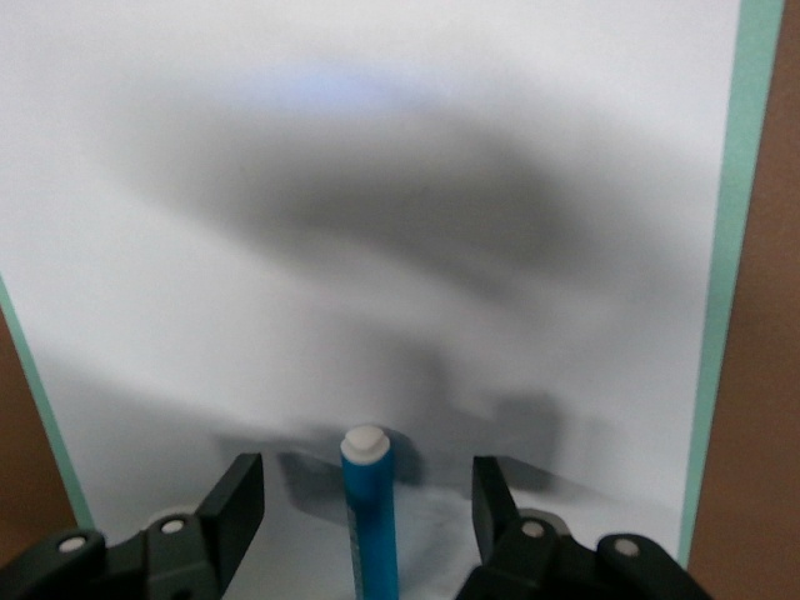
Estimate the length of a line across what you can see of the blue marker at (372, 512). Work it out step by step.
Real size: about 1.5 cm
Opposite edges: (347, 513), (394, 512)
Size in pixels = sqrt((394 - 347)^2 + (513 - 512)^2) = 47 px
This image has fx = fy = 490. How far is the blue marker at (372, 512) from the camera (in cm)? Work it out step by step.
Distance = focal length * real size / size in pixels = 490 * 1.5 / 47 = 15.6 cm
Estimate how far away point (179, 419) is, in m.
0.164
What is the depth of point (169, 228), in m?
0.142
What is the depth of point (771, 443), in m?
0.147
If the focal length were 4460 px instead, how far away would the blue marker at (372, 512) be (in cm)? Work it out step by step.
Distance = focal length * real size / size in pixels = 4460 * 1.5 / 47 = 142.3 cm
